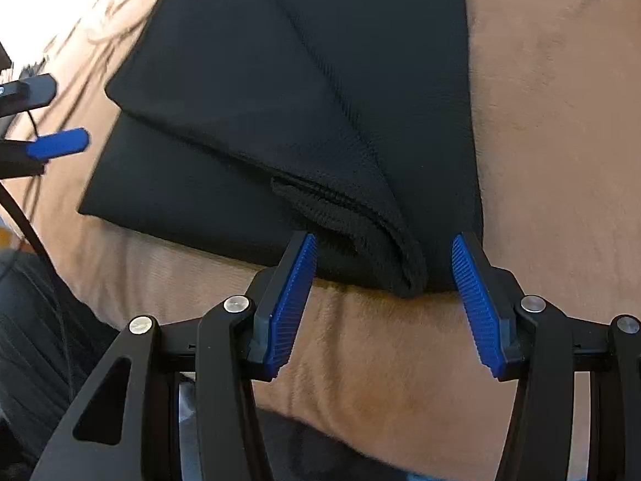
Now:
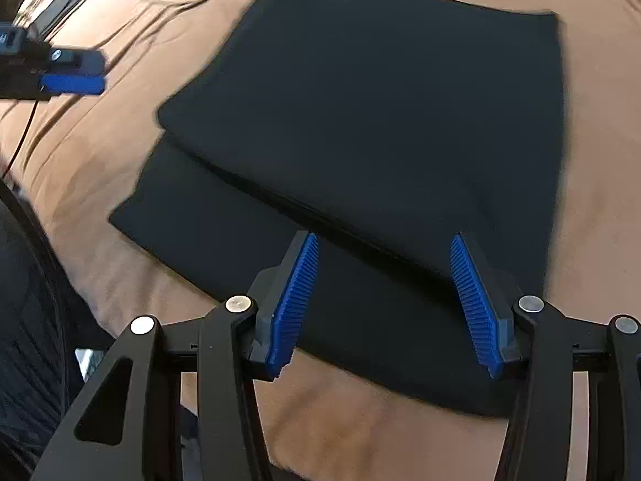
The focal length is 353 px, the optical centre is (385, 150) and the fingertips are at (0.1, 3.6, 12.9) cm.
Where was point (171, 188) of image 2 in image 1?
[133, 158]
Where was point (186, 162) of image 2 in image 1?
[142, 129]
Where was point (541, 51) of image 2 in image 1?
out of view
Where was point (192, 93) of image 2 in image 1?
[135, 71]
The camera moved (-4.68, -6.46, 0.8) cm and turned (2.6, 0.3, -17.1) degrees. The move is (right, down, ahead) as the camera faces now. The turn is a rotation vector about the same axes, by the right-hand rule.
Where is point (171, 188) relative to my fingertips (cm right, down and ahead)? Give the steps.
In image 1: (133, 158)
Lens distortion: too large to triangulate
Estimated depth ≈ 23.7 cm
Right of the camera ≈ -16.7 cm
Down from the camera ≈ 3.0 cm
Offset = (right, down, depth) − fingertips = (-16.7, 3.0, 23.7) − (0.1, 3.6, 12.9) = (-16.8, -0.6, 10.8) cm
Would the fingertips close on that exact spot? no
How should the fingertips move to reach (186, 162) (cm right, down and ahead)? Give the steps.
In image 1: (142, 129)
Lens distortion: too large to triangulate
Estimated depth ≈ 24.9 cm
Right of the camera ≈ -15.9 cm
Down from the camera ≈ 1.0 cm
Offset = (right, down, depth) − fingertips = (-15.9, 1.0, 24.9) − (0.1, 3.6, 12.9) = (-16.0, -2.6, 12.0) cm
Would the fingertips close on that exact spot? no
